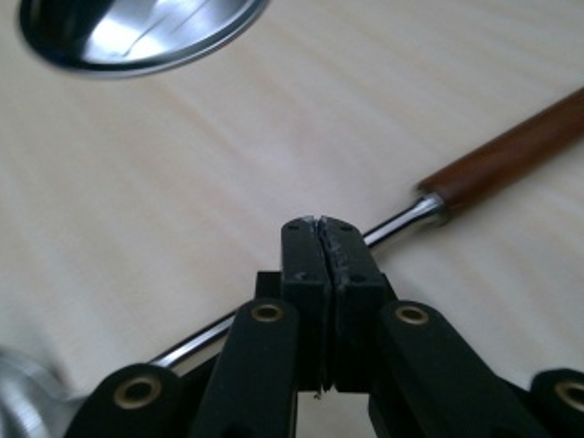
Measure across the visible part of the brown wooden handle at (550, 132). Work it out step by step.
Physical size ≈ 1.6 cm
Edge pixels: (540, 114), (561, 150)
Size in pixels = sqrt((561 - 540)^2 + (150 - 114)^2) = 42 px
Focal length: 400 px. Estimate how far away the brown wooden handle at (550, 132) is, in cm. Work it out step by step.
Distance from the camera = focal length * physical size / size in pixels = 400 * 1.6 / 42 = 15.2 cm
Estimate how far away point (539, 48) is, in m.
0.177
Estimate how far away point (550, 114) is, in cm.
14.8
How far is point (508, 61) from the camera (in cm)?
17.6
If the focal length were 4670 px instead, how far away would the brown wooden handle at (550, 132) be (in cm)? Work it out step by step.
Distance from the camera = focal length * physical size / size in pixels = 4670 * 1.6 / 42 = 177.9 cm
